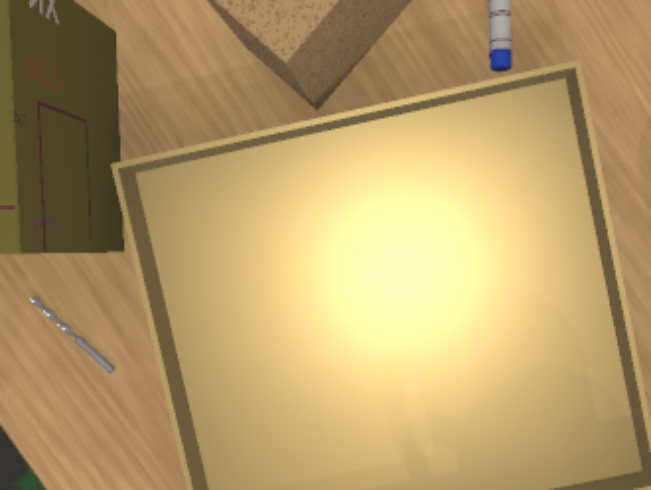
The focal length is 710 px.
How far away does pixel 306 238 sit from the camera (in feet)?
1.157

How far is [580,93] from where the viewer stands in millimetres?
317

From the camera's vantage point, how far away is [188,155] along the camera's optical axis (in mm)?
344

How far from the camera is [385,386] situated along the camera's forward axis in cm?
34.8

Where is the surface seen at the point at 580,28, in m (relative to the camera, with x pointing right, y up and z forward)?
(0.124, 0.105, 0.340)

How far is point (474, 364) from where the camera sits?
0.343m

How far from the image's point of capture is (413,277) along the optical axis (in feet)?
1.136

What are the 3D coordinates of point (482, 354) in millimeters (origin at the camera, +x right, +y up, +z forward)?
(78, -54, 342)

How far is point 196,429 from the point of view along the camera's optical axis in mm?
359

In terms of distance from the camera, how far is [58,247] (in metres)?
0.300

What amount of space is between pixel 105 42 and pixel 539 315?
246 mm

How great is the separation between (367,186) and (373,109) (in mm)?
39
